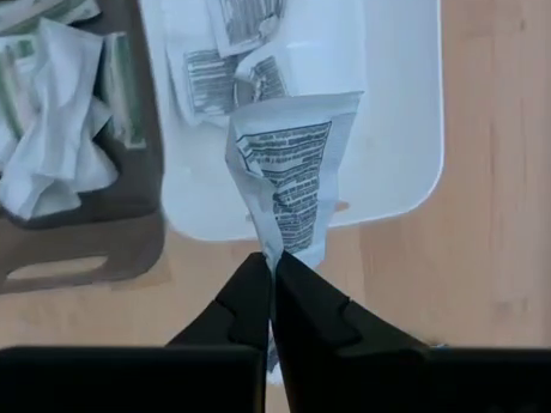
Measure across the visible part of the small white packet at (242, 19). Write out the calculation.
Actual size ~ 4.2 cm
Edge pixels: (210, 19), (279, 19)
Size in the image = 279 - 210 = 69 px
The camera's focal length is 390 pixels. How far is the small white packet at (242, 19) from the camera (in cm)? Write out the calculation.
Depth = focal length * actual size / size in the image = 390 * 4.2 / 69 = 23.7 cm
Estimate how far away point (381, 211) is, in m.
0.203
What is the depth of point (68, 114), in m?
0.247
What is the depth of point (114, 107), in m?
0.247
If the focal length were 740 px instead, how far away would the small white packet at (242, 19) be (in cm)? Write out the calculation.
Depth = focal length * actual size / size in the image = 740 * 4.2 / 69 = 45.0 cm
